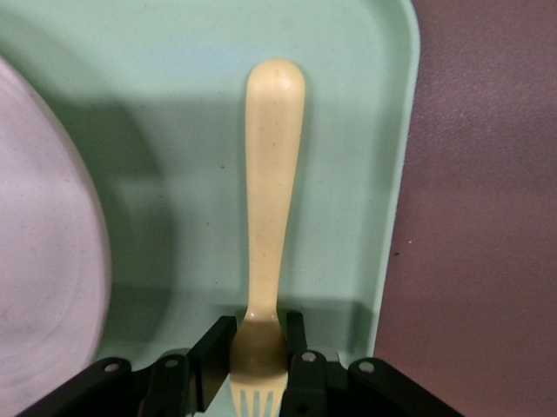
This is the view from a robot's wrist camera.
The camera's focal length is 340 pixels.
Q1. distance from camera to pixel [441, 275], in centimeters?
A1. about 14.4 centimeters

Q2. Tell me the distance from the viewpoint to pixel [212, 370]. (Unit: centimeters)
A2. about 12.4 centimeters

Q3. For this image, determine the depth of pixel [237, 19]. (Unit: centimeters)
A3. about 12.2 centimeters

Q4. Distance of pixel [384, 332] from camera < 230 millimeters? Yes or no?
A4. yes

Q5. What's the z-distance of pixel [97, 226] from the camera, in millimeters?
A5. about 143 millimeters

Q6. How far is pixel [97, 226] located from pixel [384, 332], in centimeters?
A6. about 13.5 centimeters

